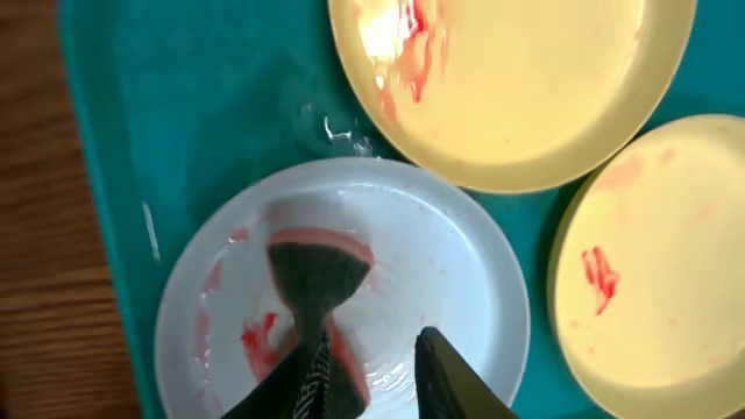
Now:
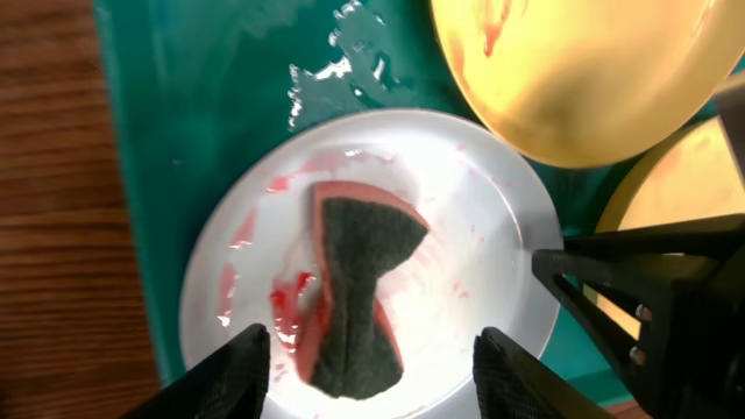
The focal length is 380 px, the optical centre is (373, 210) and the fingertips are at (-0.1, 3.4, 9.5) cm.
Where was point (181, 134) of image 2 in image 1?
[154, 201]
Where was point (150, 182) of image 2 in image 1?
[129, 243]
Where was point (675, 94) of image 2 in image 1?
[617, 113]
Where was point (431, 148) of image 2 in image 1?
[378, 190]
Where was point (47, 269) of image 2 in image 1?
[56, 322]
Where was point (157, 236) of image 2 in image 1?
[137, 290]
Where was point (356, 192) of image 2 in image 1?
[305, 236]
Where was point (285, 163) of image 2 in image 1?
[241, 215]
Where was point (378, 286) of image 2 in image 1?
[337, 322]
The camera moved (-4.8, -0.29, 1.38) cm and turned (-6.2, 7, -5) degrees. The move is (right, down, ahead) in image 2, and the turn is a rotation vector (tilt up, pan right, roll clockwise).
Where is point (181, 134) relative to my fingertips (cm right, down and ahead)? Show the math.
In image 1: (154, 201)
Lens distortion: small
With the camera's turn undone = (154, 201) rotated by (6.2, -7, 5) degrees = (88, 134)
Shift in x = 88 - 181 = -93 px
Pixels from centre = 88 - 373 = -285 px
Depth = (focal length * move right - pixels from centre * move ahead) / shift = (380 * (-4.8) - (-285) * 1.38) / (-93) = (-1824 - (-393.3)) / (-93) = -1430.7 / (-93) = 15.4 cm
Right of the camera = (x - centre x) * depth / focal length = (181 - 373) * 15.4 / 380 = -7.8 cm
Down from the camera = (y - centre y) * depth / focal length = (134 - 210) * 15.4 / 380 = -3.1 cm
From the fingertips = (right, down, depth) - fingertips = (-7.8, -3.1, 15.4) - (-0.1, 3.4, 9.5) = (-7.7, -6.5, 5.9) cm
Would closing now pinch that exact spot? no
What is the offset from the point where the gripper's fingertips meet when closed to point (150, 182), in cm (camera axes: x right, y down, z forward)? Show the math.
In image 1: (129, 243)
Lens distortion: small
With the camera's turn undone = (129, 243) rotated by (6.2, -7, 5) degrees = (57, 177)
Shift in x = 57 - 150 = -93 px
Pixels from centre = 57 - 373 = -316 px
Depth = (focal length * move right - pixels from centre * move ahead) / shift = (380 * (-4.8) - (-316) * 1.38) / (-93) = (-1824 - (-436.08)) / (-93) = -1387.92 / (-93) = 14.9 cm
Right of the camera = (x - centre x) * depth / focal length = (150 - 373) * 14.9 / 380 = -8.7 cm
Down from the camera = (y - centre y) * depth / focal length = (182 - 210) * 14.9 / 380 = -1.1 cm
From the fingertips = (right, down, depth) - fingertips = (-8.7, -1.1, 14.9) - (-0.1, 3.4, 9.5) = (-8.6, -4.5, 5.4) cm
Would closing now pinch that exact spot? no
